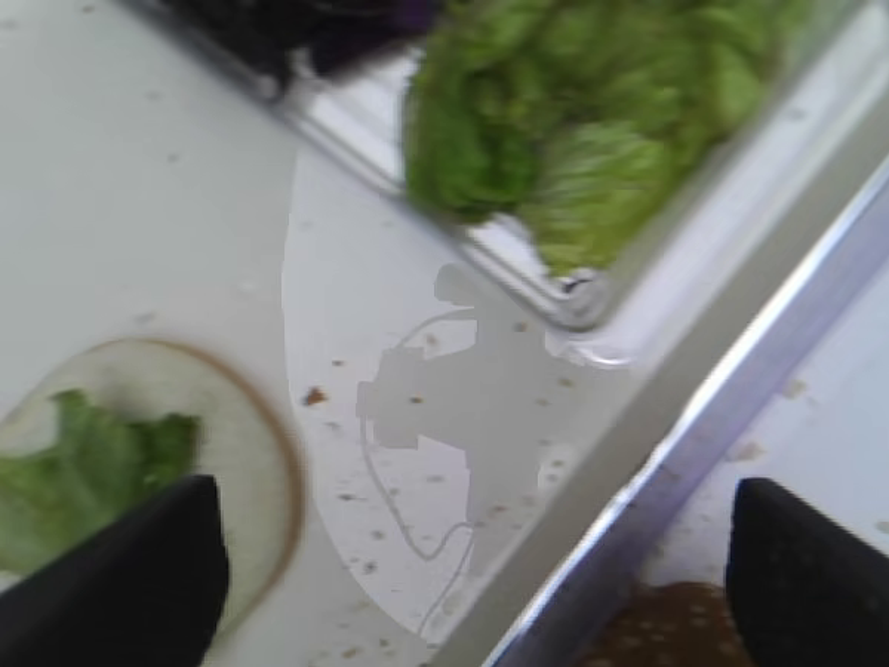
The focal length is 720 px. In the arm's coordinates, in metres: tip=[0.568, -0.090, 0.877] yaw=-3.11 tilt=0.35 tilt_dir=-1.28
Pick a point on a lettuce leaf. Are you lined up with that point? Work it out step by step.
Lettuce leaf: at (67, 489)
Going straight down, the gripper lands at: (505, 426)
Offset right in the image: about -0.120 m
Offset up in the image: about -0.014 m
Image right, in the arm's axes = (cos(yaw), sin(yaw)) = (cos(-3.11), sin(-3.11)) = (-1.000, -0.032)
Image up, in the arm's axes = (-sin(yaw), cos(yaw)) = (0.032, -1.000)
Move = offset right * image right + offset up * image up = -0.120 * (-1.000, -0.032) + (-0.014) * (0.032, -1.000) = (0.120, 0.018) m
New position = tip + move = (0.568, -0.090) + (0.120, 0.018) = (0.688, -0.072) m
Length of the move = sqrt(0.120^2 + 0.018^2) = 0.121 m
Lined up (within 0.02 m)? 0.121 >= 0.02, so no
